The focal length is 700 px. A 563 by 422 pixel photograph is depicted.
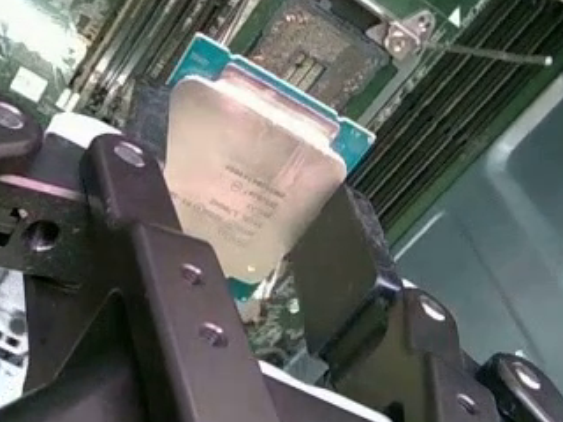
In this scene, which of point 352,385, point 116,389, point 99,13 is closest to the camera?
point 116,389

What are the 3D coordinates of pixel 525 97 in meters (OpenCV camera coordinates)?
(0.104, -0.049, 0.317)

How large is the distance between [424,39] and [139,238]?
23.8 cm

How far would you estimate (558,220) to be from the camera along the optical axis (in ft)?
0.90

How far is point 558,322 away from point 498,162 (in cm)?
9.6

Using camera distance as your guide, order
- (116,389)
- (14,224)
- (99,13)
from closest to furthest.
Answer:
(116,389) → (14,224) → (99,13)

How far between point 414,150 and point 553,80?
0.210ft

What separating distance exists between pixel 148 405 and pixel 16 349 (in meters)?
0.33

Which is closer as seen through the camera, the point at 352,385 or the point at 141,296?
the point at 141,296

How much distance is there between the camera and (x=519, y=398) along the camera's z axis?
112 millimetres

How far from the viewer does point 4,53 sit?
284mm

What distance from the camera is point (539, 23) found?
29.7 cm

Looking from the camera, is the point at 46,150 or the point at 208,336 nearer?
the point at 208,336

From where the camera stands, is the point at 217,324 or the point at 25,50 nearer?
the point at 217,324

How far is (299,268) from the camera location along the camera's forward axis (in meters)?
0.15

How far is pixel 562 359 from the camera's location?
0.24 m

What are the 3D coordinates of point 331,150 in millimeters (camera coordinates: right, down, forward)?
(10, -13, 151)

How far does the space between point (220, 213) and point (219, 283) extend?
6.6cm

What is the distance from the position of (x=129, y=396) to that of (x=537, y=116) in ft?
0.93

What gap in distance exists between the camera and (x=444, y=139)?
1.054ft

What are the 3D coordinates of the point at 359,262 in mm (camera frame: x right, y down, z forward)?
(14, 10, 135)

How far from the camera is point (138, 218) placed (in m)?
0.09

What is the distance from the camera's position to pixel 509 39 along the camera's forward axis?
0.984ft
